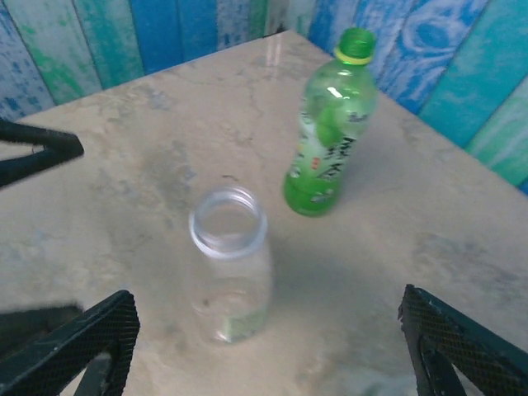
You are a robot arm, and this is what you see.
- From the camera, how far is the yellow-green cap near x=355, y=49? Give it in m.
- 0.248 m
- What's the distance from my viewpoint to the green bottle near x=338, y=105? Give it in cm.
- 27.1 cm
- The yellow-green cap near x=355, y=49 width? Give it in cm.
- 2.8 cm
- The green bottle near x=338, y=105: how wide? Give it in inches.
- 2.4 in
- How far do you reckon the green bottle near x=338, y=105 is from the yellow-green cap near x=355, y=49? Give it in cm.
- 4.4 cm
